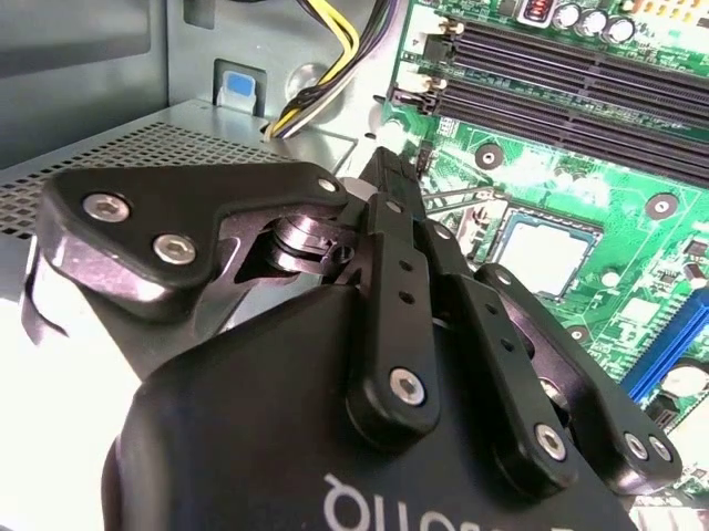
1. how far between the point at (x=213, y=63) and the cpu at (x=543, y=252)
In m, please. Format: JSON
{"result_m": 0.176}
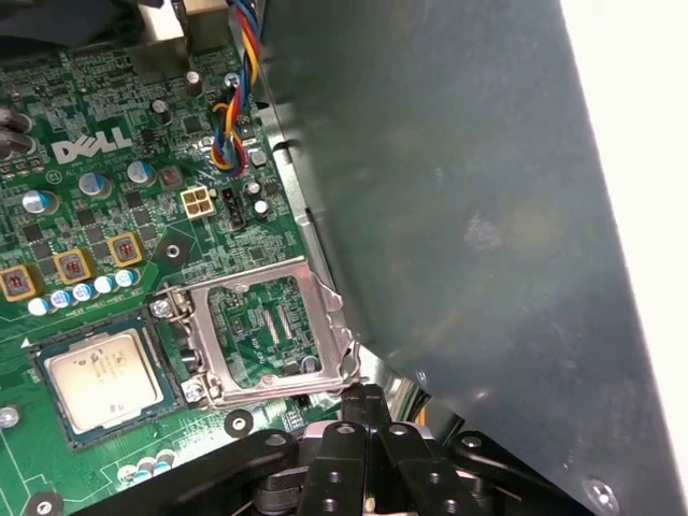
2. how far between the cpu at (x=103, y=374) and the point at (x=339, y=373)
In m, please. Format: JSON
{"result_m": 0.091}
